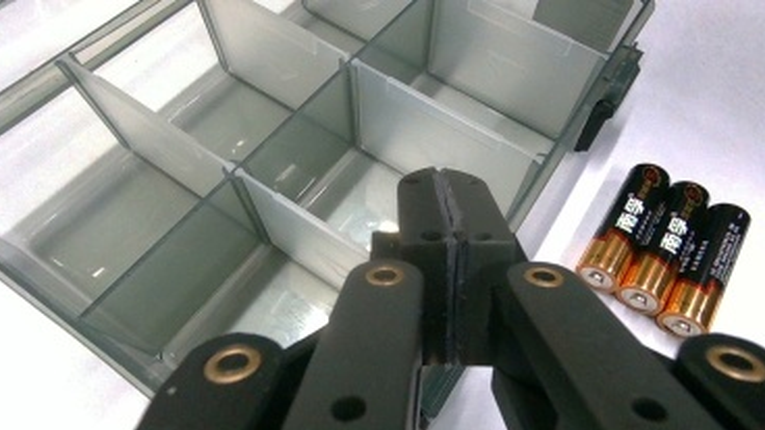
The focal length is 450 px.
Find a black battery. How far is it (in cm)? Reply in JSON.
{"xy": [649, 279], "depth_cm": 13.9}
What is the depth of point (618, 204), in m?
0.150
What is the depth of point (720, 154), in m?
0.180
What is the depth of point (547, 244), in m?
0.157
